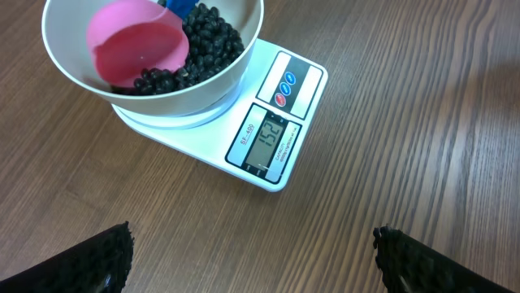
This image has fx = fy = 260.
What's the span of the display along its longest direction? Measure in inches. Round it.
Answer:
2 inches.
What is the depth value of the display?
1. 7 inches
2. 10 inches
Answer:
2
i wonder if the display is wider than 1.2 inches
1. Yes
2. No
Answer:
2
